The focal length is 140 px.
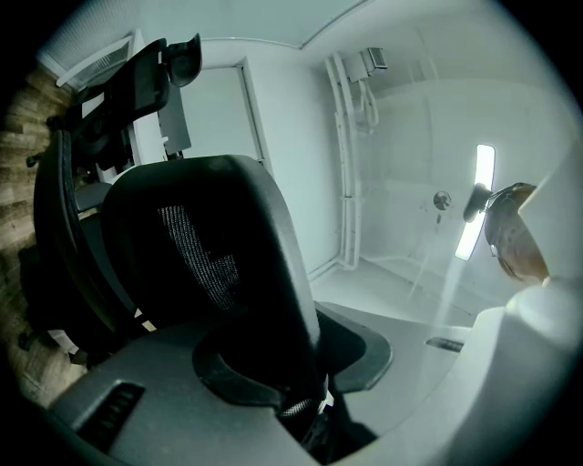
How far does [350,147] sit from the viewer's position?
1.587 m

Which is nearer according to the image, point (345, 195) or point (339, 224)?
point (345, 195)

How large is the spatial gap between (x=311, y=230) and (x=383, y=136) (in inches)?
73.86

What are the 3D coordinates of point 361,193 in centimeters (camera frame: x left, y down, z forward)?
(-98.0, -58.5, 176.9)

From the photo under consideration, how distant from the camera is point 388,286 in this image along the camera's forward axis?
6.947 feet

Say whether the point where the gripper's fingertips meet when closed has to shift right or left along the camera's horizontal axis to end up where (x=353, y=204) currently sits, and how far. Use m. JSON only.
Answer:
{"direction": "right", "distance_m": 0.926}

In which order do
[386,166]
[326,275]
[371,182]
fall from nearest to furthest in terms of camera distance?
[386,166]
[371,182]
[326,275]

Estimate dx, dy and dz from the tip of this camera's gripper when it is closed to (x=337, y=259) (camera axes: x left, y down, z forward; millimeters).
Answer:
(-872, 419, 2415)

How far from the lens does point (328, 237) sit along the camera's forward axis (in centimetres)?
232.1

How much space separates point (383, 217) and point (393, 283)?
123.4 centimetres

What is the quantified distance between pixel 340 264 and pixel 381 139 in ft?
7.605

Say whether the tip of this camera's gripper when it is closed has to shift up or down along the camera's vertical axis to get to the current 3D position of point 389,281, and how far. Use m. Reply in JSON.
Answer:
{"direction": "down", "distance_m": 0.823}

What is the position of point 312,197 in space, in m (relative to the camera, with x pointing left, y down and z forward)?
(-0.307, -0.538, 1.896)

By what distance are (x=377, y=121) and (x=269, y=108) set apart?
1.461 meters

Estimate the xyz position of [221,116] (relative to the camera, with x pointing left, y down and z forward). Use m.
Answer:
(0.736, -1.269, 1.104)

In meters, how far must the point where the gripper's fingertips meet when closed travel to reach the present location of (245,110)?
1.895

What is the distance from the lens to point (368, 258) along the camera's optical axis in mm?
2314

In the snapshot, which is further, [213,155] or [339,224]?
[339,224]

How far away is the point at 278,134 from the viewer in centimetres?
136.6

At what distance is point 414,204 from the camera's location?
1678 mm

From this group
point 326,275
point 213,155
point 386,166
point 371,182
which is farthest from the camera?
point 326,275

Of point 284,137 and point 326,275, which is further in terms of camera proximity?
point 326,275

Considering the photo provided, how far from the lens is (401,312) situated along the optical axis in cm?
164.7

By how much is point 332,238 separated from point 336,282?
32.38 inches

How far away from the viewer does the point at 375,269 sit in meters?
2.502

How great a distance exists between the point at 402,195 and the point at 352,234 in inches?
41.23

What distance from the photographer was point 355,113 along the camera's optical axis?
4.302 ft
